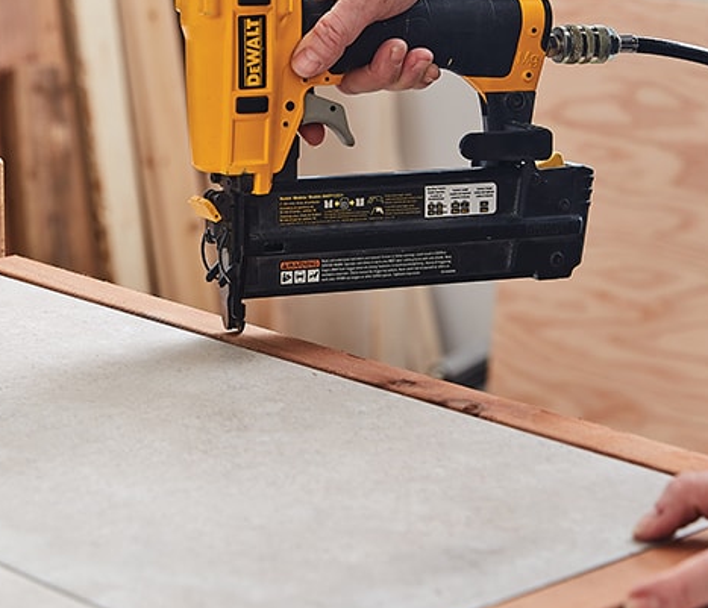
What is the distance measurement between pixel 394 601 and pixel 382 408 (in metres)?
0.36

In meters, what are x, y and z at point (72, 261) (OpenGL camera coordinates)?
(-0.57, 0.09, -3.33)

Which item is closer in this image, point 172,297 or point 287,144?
point 287,144

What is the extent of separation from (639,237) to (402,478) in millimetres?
2054

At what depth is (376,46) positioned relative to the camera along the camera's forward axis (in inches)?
60.3

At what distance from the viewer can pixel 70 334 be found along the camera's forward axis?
155cm

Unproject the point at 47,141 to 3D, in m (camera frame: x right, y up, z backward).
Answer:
(-0.60, 0.32, -3.22)

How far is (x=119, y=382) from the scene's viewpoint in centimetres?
142

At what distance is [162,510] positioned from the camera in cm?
115

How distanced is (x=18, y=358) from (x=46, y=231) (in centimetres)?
183

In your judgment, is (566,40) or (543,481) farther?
(566,40)

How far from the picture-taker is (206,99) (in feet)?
4.83

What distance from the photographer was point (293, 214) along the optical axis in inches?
60.3

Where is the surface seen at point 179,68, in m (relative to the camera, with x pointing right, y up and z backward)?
(-0.36, 0.48, -3.36)

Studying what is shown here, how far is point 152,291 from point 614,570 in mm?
2460

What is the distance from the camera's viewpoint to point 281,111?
1496 mm

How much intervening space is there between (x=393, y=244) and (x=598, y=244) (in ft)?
5.64

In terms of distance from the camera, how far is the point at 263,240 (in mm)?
1525

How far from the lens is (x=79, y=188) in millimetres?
3296

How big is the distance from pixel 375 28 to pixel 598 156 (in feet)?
5.79

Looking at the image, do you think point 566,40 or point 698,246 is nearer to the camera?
point 566,40

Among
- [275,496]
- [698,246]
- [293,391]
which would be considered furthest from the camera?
[698,246]

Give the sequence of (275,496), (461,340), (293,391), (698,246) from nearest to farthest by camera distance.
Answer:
(275,496) < (293,391) < (698,246) < (461,340)
